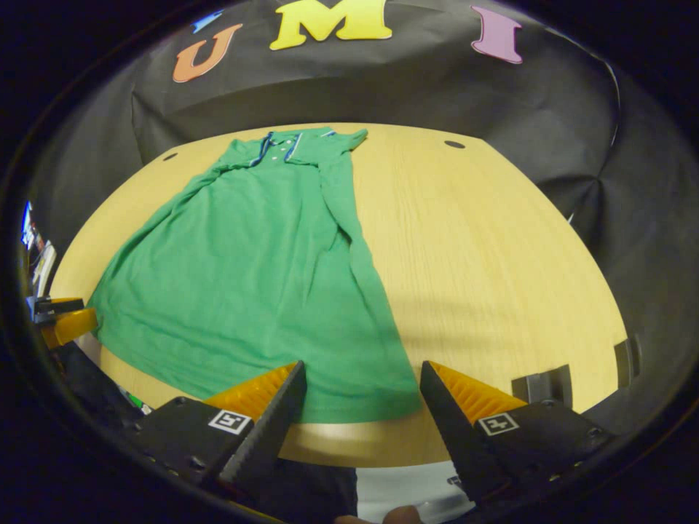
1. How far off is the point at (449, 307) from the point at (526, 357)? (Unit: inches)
3.9 inches
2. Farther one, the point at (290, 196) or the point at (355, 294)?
the point at (290, 196)
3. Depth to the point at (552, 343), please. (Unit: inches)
6.0 inches
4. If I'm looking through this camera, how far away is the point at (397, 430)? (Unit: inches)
4.8 inches
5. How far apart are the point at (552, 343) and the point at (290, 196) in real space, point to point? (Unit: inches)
14.4 inches
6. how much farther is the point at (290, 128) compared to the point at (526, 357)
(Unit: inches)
15.8 inches
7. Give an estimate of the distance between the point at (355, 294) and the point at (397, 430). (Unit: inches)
5.2 inches
